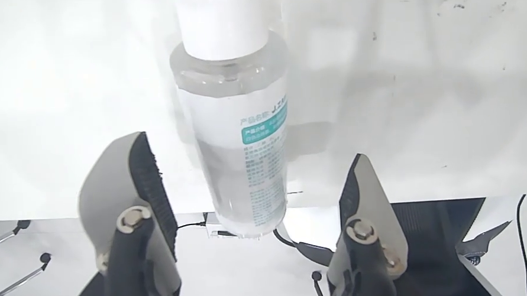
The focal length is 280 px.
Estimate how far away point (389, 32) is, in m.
0.105
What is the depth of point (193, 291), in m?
1.885
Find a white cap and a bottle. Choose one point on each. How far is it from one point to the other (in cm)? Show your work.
White cap: at (222, 23), depth ≈ 7.7 cm
Bottle: at (228, 64), depth ≈ 8.4 cm
Gap in the image plane ≈ 0.9 cm
Depth gap = 8.4 − 7.7 = 0.7 cm
Straight-line distance = √(gap in the image plane² + depth gap²) = √(0.9² + 0.7²) = 1.1 cm
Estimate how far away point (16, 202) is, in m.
0.206
